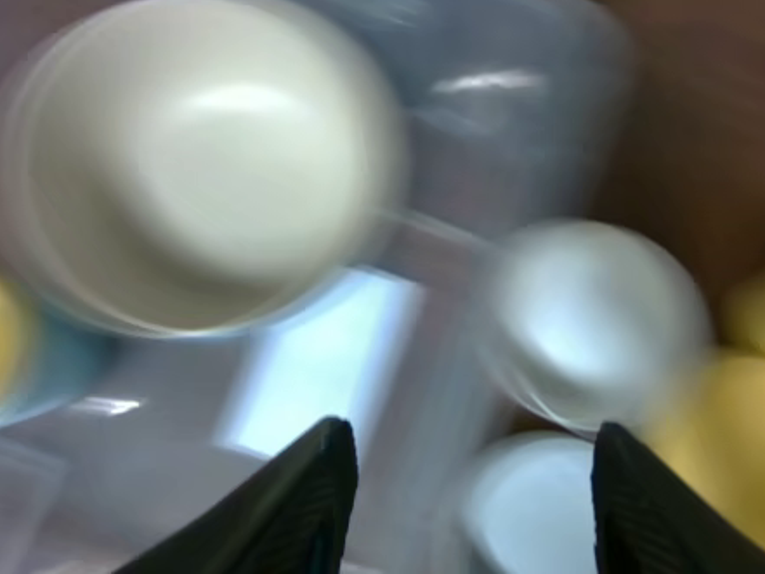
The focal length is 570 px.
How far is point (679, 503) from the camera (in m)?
0.067
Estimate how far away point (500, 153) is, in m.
0.390
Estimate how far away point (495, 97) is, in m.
0.398
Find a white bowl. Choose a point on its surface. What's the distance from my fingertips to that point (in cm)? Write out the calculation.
Where the fingertips would meet: pixel (465, 466), depth ≈ 9.5 cm
White bowl: pixel (191, 146), depth ≈ 32.7 cm
Ahead = object depth - fingertip depth = 32.7 - 9.5 = 23.2 cm
Right of the fingertips ≈ -16.1 cm
Down from the fingertips ≈ -10.1 cm
Total distance = √(ahead² + right² + down²) = √(23.2² + (-16.1)² + (-10.1)²) = 30.0 cm
